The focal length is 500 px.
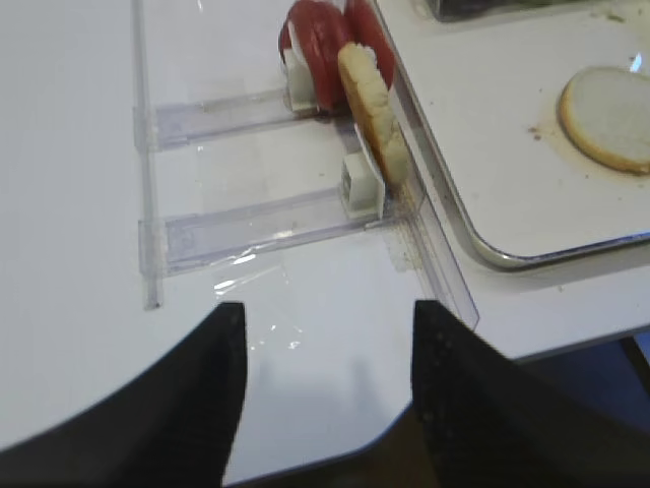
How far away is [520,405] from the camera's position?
7.2cm

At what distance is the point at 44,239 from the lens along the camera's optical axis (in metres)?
0.32

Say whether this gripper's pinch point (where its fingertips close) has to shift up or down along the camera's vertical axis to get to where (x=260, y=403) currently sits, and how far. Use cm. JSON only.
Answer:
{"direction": "down", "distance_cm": 7.0}

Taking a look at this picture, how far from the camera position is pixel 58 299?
30.1 cm

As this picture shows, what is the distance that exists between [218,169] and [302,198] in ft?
0.21

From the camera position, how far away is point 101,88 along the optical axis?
1.289 feet

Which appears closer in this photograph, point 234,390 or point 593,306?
point 234,390

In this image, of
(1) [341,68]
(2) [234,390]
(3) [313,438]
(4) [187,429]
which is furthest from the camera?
(1) [341,68]

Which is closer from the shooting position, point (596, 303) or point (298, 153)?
point (596, 303)

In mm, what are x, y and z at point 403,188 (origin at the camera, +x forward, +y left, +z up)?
(338, -53, 22)

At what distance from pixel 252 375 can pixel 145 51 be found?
286 mm

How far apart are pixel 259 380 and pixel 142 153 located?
187mm

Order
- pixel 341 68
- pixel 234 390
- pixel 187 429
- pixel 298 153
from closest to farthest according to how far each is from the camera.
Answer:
pixel 187 429
pixel 234 390
pixel 341 68
pixel 298 153

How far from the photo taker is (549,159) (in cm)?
34.7

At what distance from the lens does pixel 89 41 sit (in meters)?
0.42

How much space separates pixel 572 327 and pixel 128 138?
320 mm

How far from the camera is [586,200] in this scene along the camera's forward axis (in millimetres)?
329

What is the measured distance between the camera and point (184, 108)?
381 mm

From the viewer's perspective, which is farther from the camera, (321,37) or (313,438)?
(321,37)

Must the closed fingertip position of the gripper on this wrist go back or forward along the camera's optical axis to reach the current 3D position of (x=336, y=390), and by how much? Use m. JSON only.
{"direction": "forward", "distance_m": 0.150}

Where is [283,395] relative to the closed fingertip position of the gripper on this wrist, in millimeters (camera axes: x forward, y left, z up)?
(149, 24, -67)

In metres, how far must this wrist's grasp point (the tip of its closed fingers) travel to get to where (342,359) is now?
0.17

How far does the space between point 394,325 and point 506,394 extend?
0.22m

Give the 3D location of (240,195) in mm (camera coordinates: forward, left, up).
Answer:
(339, 59, 17)

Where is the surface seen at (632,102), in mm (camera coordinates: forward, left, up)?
(357, -218, 84)

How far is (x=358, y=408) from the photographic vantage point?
0.872 feet

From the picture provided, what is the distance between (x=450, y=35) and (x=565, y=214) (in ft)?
0.60
